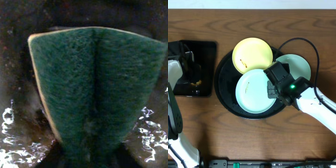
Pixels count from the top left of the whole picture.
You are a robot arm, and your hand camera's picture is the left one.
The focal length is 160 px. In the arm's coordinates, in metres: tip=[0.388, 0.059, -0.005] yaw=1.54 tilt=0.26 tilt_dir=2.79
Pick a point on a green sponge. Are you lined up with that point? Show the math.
Green sponge: at (95, 83)
Going straight down, the gripper lands at: (87, 132)
Offset right in the picture: about 0.004 m
Offset up in the picture: about 0.032 m
Picture right, in the arm's axes = (cos(yaw), sin(yaw)) = (cos(1.54), sin(1.54)) = (0.031, 1.000)
Picture up, in the arm's axes = (-sin(yaw), cos(yaw)) = (-1.000, 0.031)
Move = offset right * picture right + offset up * picture up = 0.004 * (0.031, 1.000) + 0.032 * (-1.000, 0.031) = (-0.032, 0.005) m
Target = tip + move = (0.388, 0.059) + (-0.032, 0.005) = (0.356, 0.064) m
Length of the move = sqrt((-0.032)^2 + 0.005^2) = 0.032 m
Lined up (within 0.02 m)? 0.032 >= 0.02, so no
